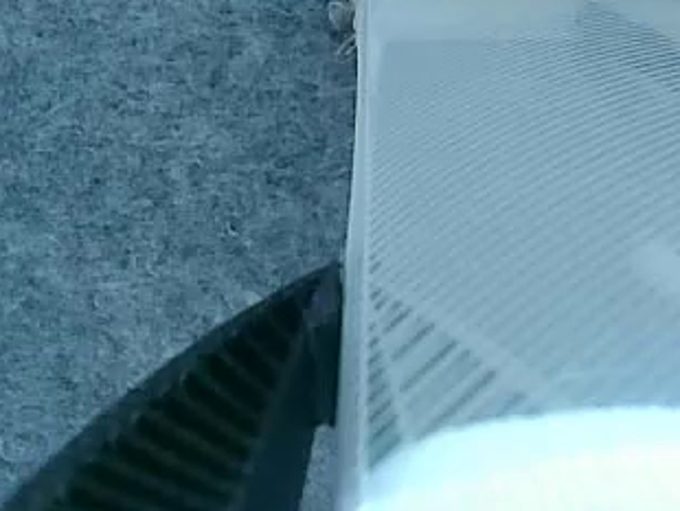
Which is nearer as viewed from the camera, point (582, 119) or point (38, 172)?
point (582, 119)

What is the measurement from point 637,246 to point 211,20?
0.14 meters

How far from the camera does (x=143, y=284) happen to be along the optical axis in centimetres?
29.0

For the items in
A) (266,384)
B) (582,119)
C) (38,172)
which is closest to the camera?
(266,384)

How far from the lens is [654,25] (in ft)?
0.84

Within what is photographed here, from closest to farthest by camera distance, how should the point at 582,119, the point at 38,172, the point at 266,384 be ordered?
the point at 266,384, the point at 582,119, the point at 38,172

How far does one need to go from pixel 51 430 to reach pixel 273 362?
19.3 centimetres

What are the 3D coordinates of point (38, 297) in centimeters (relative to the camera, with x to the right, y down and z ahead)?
(-8.7, 1.2, 29.4)

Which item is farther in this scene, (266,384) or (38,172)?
(38,172)

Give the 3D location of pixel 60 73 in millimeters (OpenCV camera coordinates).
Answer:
(-81, -53, 289)

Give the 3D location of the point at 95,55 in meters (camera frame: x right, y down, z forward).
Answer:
(-0.071, -0.058, 0.288)

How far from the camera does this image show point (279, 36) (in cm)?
28.2

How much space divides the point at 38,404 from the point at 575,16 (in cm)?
18.7

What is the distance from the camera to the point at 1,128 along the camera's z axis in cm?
29.1

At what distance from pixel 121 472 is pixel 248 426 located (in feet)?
0.05

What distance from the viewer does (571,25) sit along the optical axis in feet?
0.84

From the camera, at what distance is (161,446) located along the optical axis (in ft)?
0.34

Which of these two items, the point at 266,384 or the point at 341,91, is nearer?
the point at 266,384

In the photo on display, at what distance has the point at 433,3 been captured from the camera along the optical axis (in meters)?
0.26

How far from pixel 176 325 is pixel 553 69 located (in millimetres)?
129

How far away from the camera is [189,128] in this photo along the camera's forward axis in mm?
286

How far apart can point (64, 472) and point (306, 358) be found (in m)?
0.04

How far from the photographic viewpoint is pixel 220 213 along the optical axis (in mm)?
287
